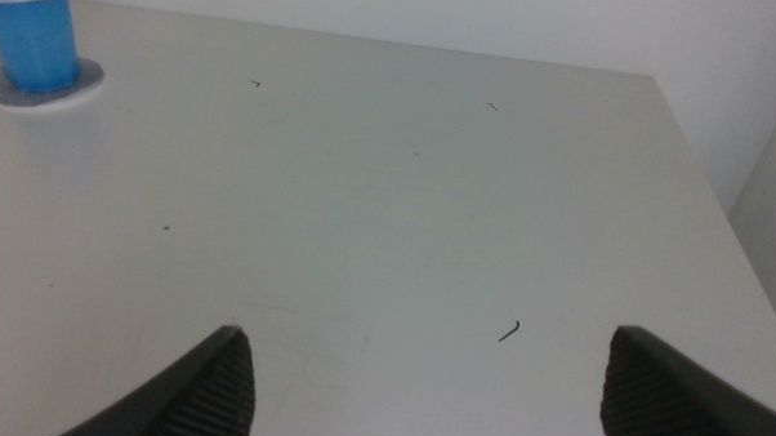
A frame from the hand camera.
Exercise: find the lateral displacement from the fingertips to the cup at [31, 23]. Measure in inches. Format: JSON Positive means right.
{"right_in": -10.8}
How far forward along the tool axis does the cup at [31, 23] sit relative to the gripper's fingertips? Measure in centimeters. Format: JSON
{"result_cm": 34.0}
